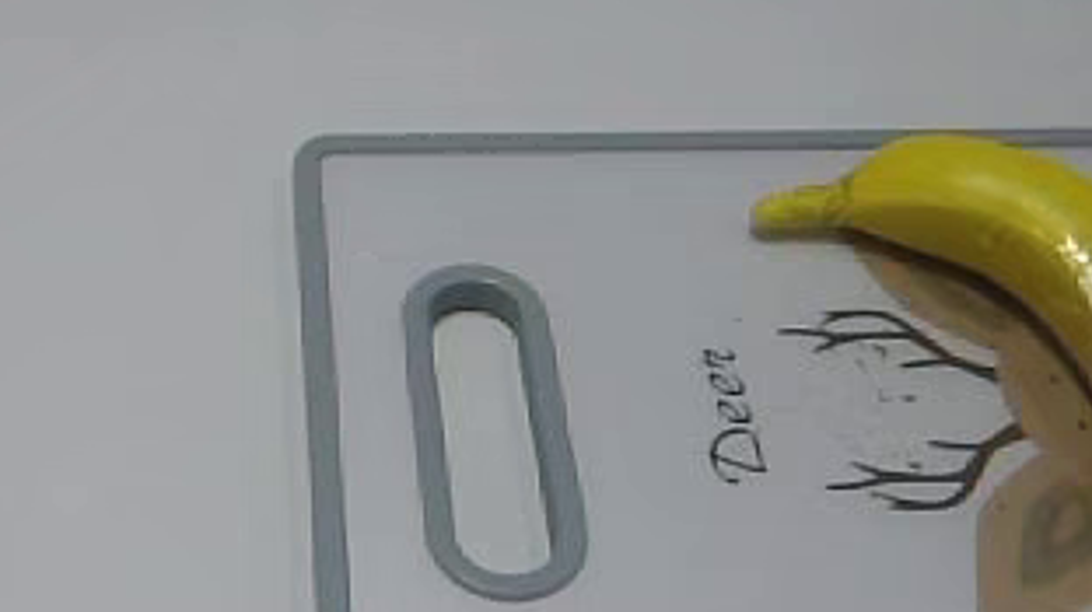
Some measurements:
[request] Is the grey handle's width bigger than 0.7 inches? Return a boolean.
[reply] True
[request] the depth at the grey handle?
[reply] 19.1 inches from the camera.
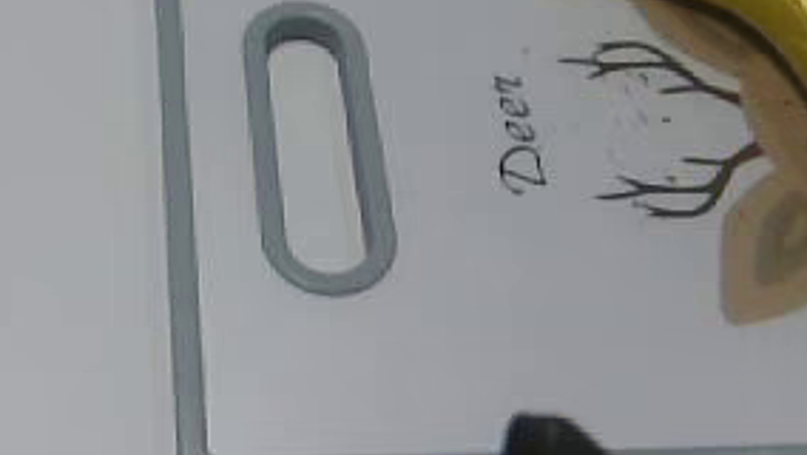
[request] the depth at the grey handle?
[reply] 18.5 inches from the camera.
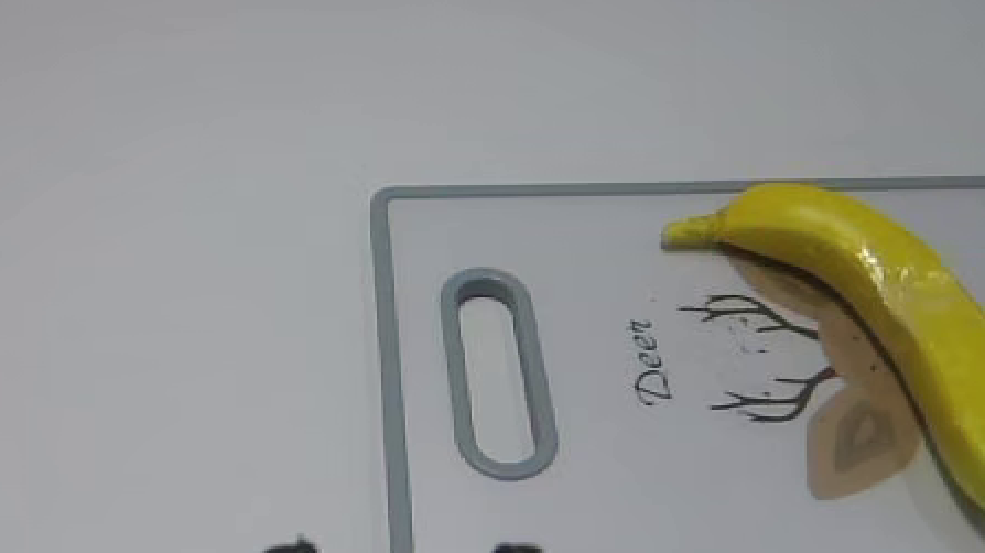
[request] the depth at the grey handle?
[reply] 19.1 inches from the camera.
